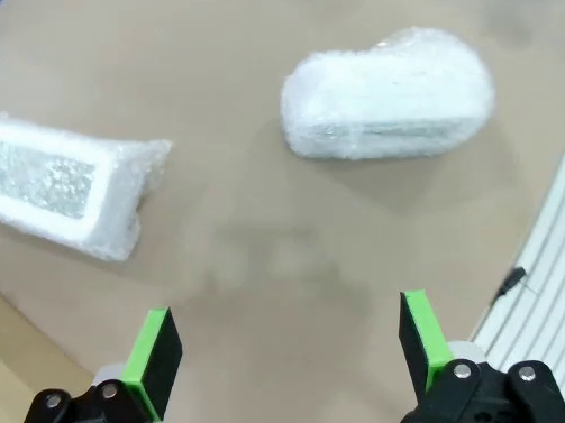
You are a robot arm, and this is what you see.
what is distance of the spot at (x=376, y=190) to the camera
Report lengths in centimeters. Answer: Approx. 33.2 cm
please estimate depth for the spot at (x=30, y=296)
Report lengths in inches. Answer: Approx. 12.3 in
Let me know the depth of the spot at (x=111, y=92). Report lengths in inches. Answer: Approx. 13.2 in
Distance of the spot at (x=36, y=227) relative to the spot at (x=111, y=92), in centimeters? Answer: Approx. 14.1 cm
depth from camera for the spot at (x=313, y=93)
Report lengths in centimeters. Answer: Approx. 25.9 cm
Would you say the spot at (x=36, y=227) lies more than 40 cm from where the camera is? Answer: No
